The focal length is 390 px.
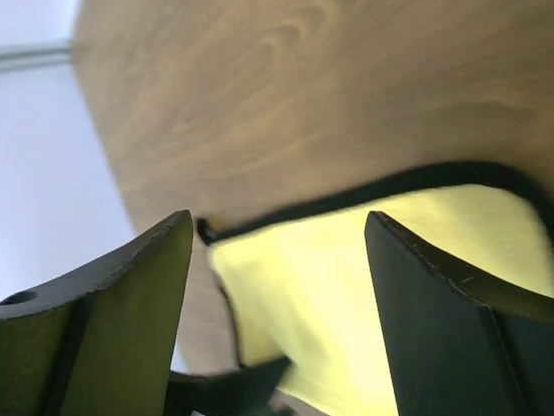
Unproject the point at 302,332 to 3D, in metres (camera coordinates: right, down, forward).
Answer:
(0.020, 0.094, 0.302)

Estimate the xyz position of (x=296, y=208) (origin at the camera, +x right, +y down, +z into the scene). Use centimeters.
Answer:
(1.4, -0.3, 28.2)

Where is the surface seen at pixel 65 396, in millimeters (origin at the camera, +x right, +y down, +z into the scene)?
(-40, 36, 73)

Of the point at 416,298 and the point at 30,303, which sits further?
the point at 416,298

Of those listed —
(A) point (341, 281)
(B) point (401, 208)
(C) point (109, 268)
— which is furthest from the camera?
(A) point (341, 281)

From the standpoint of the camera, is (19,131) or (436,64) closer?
(436,64)

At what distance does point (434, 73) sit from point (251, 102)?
15.2 centimetres

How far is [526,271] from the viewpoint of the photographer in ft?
0.510

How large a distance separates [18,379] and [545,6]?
18.1 cm

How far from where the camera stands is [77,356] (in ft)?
0.249

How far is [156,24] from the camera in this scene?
0.388 metres

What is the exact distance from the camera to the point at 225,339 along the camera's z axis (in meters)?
0.485

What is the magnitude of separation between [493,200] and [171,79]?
334mm

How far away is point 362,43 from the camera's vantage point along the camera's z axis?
0.651 feet

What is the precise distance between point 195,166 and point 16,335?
35.7 centimetres

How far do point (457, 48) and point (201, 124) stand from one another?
0.257 metres

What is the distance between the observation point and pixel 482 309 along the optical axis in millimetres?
72

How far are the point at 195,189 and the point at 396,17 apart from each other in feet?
0.955

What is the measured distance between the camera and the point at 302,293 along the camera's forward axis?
0.286 meters

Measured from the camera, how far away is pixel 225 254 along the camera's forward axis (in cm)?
36.2

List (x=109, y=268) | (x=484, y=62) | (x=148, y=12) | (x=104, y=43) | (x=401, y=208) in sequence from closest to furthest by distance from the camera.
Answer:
(x=109, y=268) → (x=484, y=62) → (x=401, y=208) → (x=148, y=12) → (x=104, y=43)

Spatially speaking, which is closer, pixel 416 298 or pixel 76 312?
pixel 76 312

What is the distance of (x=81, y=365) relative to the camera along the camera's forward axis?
0.256 ft
